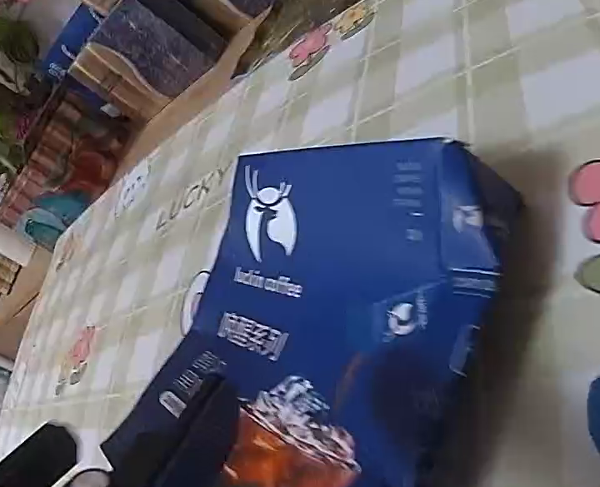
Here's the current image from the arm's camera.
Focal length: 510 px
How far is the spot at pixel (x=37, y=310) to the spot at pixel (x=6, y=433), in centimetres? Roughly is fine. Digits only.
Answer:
18
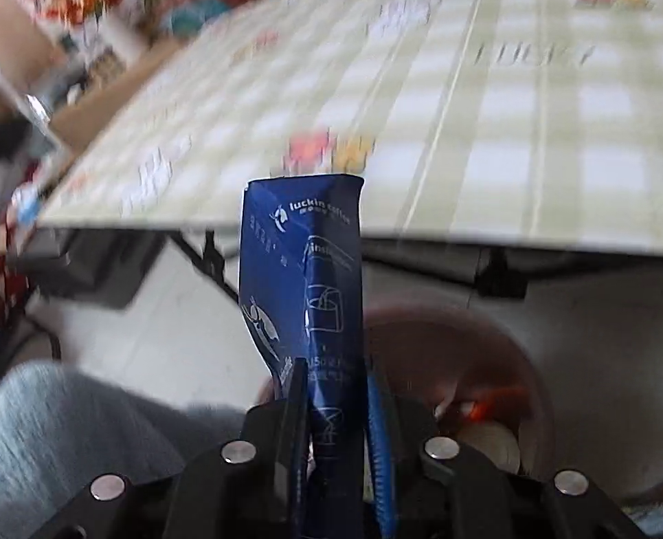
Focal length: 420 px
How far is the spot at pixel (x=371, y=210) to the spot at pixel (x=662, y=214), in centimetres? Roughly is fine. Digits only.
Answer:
16
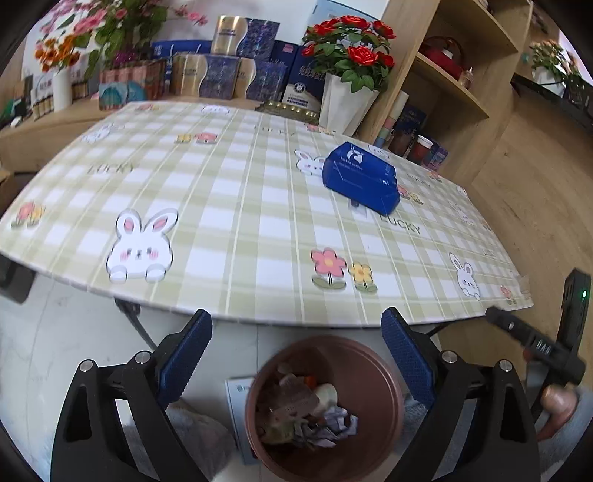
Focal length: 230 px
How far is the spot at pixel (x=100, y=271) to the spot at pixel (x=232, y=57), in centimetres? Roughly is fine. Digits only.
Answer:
76
